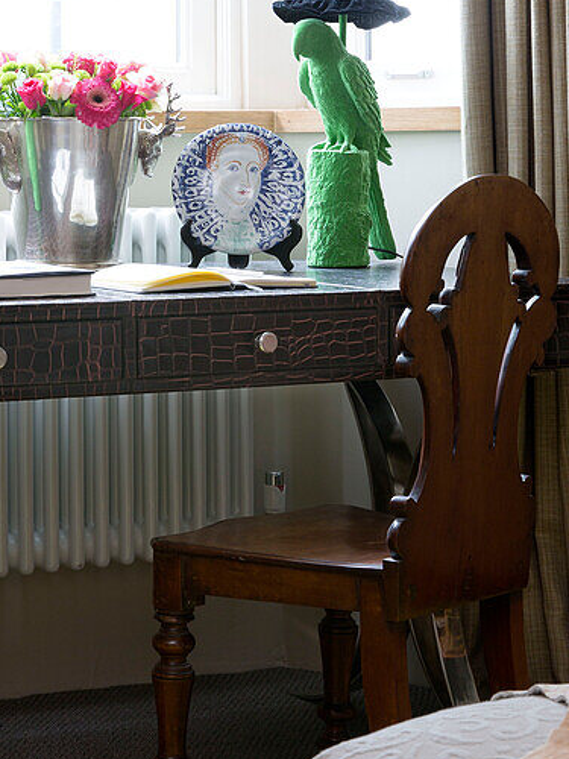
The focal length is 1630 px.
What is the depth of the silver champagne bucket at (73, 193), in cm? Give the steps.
Edges: (75, 119), (75, 266)
True size ≈ 21.6 cm
Size in the image = 266 - 119 = 147 px
Distance = focal length · true size / size in the image = 1630 · 21.6 / 147 = 239.5 cm
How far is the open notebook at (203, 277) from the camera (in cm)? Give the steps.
Edges: (92, 278), (315, 279)
True size ≈ 30.7 cm
Size in the image = √((315 - 92)² + (279 - 278)²) = 223 px
Distance = focal length · true size / size in the image = 1630 · 30.7 / 223 = 224.4 cm
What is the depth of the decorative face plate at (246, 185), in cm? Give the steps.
Edges: (237, 124), (238, 257)
True size ≈ 20.7 cm
Size in the image = √((238 - 237)² + (257 - 124)²) = 133 px
Distance = focal length · true size / size in the image = 1630 · 20.7 / 133 = 253.7 cm
